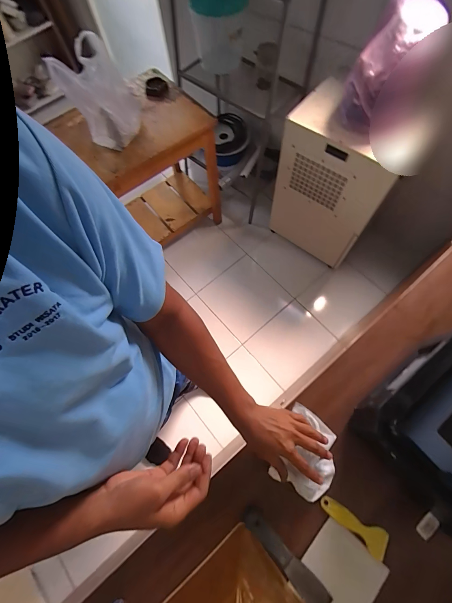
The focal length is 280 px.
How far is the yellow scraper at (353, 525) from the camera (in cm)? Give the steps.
Endpoints: (323, 496), (385, 554)
Actual size ~ 15.8 cm
Apparent size = sqrt((385 - 323)**2 + (554 - 496)**2) = 85 px
Depth = focal length * actual size / apparent size = 280 * 15.8 / 85 = 52.0 cm
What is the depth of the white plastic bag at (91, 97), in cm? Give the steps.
Endpoints: (74, 39), (138, 133)
Actual size ~ 38.0 cm
Apparent size = sqrt((138 - 74)**2 + (133 - 39)**2) = 114 px
Depth = focal length * actual size / apparent size = 280 * 38.0 / 114 = 93.3 cm
